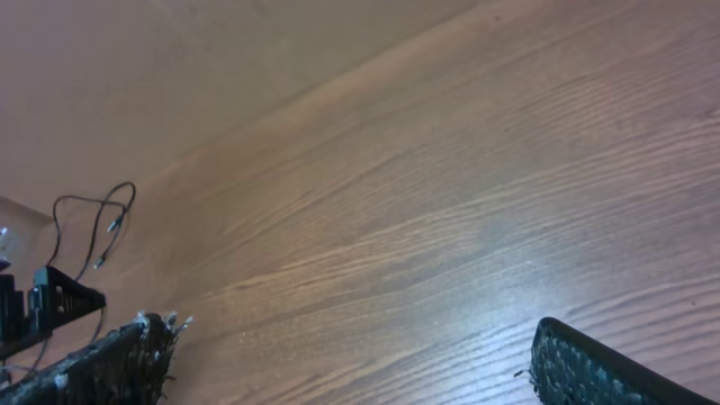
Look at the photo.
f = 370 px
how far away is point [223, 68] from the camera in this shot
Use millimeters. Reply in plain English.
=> Along the camera's viewing axis, point [223, 68] is 693 millimetres out.
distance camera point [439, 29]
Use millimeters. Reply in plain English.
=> From where the picture was taken, point [439, 29] is about 668 millimetres away.
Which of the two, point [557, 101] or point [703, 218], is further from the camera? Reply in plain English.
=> Out of point [557, 101] and point [703, 218], the one further from the camera is point [557, 101].
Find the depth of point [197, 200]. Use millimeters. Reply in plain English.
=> Measured from the camera, point [197, 200] is 742 millimetres away.
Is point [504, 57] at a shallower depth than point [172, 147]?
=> yep
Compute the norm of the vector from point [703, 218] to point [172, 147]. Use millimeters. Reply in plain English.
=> The distance separating point [703, 218] and point [172, 147] is roughly 913 millimetres.
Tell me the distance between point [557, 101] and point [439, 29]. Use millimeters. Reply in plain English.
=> Straight-line distance, point [557, 101] to point [439, 29]: 278 millimetres.
